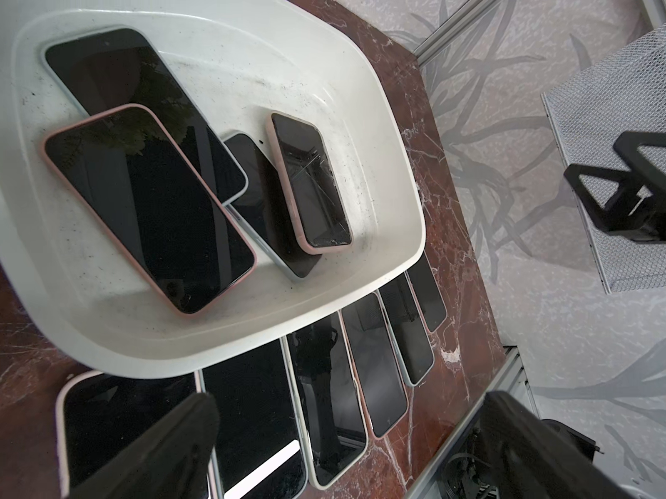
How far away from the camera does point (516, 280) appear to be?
634 millimetres

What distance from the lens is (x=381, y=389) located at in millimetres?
331

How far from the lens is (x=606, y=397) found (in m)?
0.539

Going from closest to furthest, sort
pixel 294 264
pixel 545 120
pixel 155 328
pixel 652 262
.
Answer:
pixel 155 328, pixel 294 264, pixel 652 262, pixel 545 120

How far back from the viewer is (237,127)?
0.303 metres

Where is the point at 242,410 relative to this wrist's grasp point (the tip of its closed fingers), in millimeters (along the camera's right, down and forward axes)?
(-78, 72, 137)

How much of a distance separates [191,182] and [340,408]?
24.5 centimetres

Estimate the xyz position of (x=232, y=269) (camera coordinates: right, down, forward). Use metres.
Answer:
(-0.083, 0.016, 0.240)

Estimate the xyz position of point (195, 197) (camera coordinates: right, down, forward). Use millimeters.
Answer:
(-110, -39, 233)

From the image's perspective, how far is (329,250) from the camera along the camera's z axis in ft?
0.981

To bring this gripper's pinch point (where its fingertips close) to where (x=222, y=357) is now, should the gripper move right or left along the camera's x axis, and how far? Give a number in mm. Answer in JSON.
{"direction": "left", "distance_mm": 70}

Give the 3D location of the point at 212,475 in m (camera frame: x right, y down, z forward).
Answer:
(-0.086, 0.154, 0.208)

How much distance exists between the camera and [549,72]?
549mm

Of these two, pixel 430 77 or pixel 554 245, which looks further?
pixel 430 77

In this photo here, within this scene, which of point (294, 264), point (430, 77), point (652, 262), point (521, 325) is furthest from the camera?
point (430, 77)

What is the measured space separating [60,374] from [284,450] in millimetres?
167

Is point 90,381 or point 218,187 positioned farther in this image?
point 218,187

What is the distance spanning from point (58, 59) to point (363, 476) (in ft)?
1.414

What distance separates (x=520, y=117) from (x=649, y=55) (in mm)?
199

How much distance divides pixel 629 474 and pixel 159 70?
0.970 meters

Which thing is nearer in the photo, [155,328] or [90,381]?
[90,381]

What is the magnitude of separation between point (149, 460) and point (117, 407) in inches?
6.25

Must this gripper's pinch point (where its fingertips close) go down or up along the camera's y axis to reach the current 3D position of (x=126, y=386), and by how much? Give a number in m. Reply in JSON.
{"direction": "down", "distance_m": 0.035}

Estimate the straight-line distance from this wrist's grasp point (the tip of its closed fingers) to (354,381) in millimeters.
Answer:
232

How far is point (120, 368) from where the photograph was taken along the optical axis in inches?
5.49

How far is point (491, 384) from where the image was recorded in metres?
0.521

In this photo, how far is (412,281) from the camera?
42.8 cm
